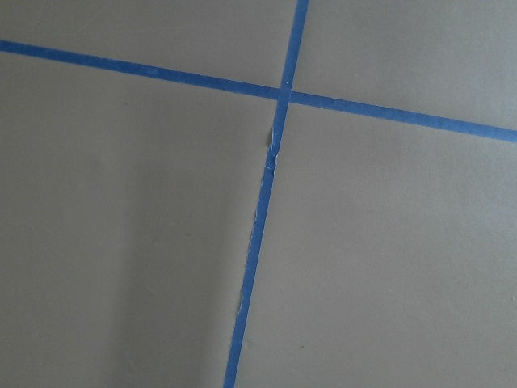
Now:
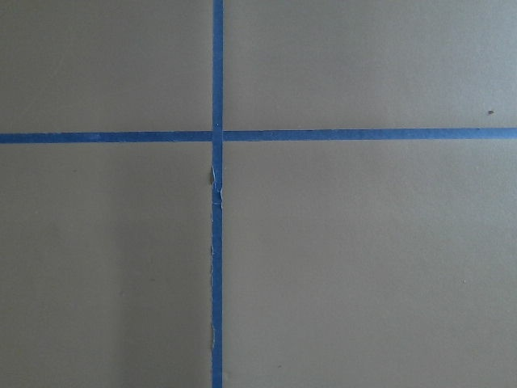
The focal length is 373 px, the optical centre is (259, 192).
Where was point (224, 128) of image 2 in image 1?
[293, 88]
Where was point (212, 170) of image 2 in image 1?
[271, 131]
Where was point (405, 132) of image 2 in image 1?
[489, 129]
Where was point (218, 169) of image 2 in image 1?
[278, 131]
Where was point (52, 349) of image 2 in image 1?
[74, 284]
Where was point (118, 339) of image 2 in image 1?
[142, 287]
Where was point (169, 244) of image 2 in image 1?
[211, 201]
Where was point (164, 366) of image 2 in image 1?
[184, 323]
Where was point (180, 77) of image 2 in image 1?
[256, 22]
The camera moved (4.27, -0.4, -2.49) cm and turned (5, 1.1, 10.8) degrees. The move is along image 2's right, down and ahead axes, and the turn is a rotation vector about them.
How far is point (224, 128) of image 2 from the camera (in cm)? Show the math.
Same point in image 1: (293, 88)
Lens distortion: small
With the camera's turn undone = (293, 88) rotated by (-5, -1.1, -10.8) degrees = (269, 119)
Parallax in x = 269 − 224 = 45 px
Pixels from centre = 269 − 259 = 10 px
Depth = (focal length × move right − pixels from centre × move ahead) / parallax = (373 × 4.27 − 10 × (-2.49)) / 45 = (1592.71 − (-24.9)) / 45 = 1617.61 / 45 = 35.9 cm
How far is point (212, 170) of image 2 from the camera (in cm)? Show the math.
Same point in image 1: (271, 131)
Lens distortion: small
With the camera's turn undone = (271, 131) rotated by (-5, -1.1, -10.8) degrees = (255, 163)
Parallax in x = 255 − 212 = 43 px
Pixels from centre = 255 − 259 = -4 px
Depth = (focal length × move right − pixels from centre × move ahead) / parallax = (373 × 4.27 − (-4) × (-2.49)) / 43 = (1592.71 − 9.96) / 43 = 1582.75 / 43 = 36.8 cm
